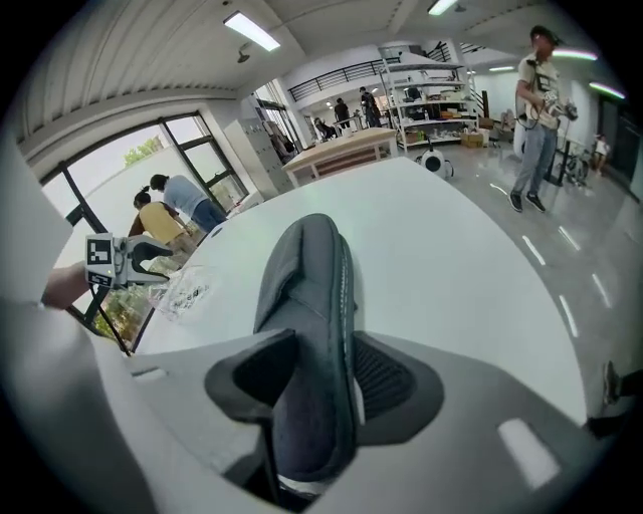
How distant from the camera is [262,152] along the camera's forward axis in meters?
2.71

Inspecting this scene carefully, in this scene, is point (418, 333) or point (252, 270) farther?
point (252, 270)

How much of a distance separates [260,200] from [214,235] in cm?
306.8

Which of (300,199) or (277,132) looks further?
(277,132)

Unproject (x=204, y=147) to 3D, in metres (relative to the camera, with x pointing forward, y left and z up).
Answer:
(2.112, 2.347, 2.135)

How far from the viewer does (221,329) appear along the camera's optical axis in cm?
17.6

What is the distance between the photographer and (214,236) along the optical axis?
507mm

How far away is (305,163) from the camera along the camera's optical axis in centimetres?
119.7

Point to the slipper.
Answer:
(306, 292)

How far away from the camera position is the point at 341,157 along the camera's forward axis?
119.06 inches

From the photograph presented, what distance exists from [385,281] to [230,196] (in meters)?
3.50

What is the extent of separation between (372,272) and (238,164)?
366.5cm

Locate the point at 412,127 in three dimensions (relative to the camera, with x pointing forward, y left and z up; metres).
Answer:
(2.464, -1.974, 2.842)

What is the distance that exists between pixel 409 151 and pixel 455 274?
388.8 cm

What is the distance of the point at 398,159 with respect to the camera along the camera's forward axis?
14.46 inches

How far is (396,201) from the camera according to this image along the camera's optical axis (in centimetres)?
23.7

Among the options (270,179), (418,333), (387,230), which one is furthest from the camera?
(270,179)

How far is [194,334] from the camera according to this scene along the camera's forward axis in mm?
185
